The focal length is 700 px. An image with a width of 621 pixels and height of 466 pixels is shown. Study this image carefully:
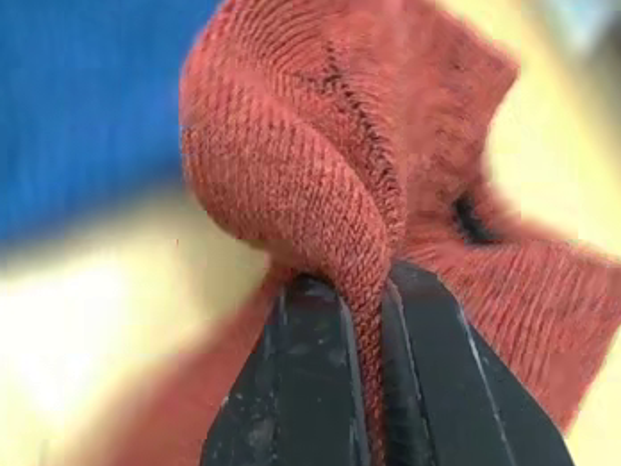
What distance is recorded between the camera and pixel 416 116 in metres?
0.123

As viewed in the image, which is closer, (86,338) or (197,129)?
(197,129)

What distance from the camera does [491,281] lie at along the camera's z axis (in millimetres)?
114

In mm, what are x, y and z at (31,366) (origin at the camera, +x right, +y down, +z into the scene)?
(-63, 30, 158)

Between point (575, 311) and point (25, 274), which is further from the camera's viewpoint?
point (25, 274)

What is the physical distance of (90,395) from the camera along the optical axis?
15.9 centimetres

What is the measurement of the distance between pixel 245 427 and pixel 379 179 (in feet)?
0.155

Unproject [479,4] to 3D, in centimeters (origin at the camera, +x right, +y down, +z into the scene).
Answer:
(5.1, -6.9, 21.0)

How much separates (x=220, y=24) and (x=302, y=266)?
39 mm

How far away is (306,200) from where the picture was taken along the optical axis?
0.293ft

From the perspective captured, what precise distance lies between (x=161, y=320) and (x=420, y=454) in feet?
0.364

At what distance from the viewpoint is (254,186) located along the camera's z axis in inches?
3.57

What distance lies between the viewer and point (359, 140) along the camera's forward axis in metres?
0.105

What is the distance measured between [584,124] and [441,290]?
0.141 metres

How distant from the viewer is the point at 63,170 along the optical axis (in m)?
0.163

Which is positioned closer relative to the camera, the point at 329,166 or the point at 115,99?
the point at 329,166

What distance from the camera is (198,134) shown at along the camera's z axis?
0.093m

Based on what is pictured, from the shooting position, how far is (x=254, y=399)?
0.235 feet

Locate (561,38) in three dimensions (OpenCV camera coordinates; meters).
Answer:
(0.076, -0.059, 0.210)

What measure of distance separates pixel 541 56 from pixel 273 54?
131 millimetres

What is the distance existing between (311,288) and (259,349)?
1.2 centimetres
